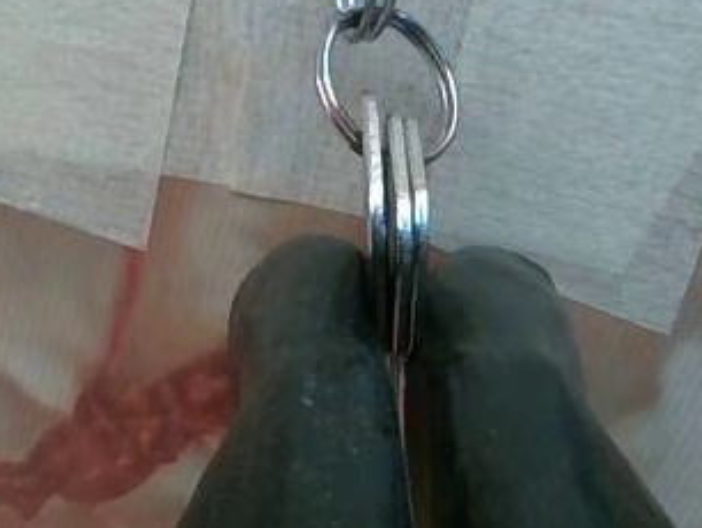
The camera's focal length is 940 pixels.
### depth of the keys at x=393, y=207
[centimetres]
10.5 cm

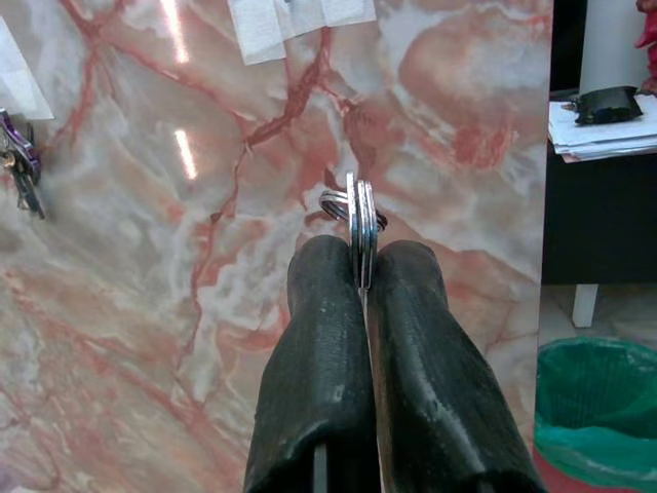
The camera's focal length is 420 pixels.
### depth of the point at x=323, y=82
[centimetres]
27.4 cm

